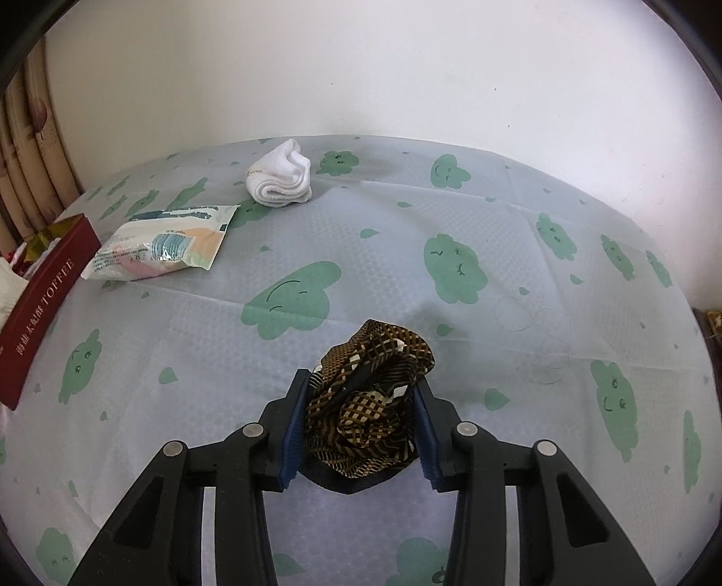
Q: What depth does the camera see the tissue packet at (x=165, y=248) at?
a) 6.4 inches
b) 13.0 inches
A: a
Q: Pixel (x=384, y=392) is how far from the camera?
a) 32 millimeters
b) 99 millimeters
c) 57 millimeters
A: b
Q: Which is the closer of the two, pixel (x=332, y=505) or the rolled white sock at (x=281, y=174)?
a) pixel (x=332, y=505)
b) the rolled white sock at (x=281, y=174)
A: a
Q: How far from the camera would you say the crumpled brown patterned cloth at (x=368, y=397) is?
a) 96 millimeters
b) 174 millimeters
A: a
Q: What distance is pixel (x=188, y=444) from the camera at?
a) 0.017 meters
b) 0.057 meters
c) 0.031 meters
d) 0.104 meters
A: d
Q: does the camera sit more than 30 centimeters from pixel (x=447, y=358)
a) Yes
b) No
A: b
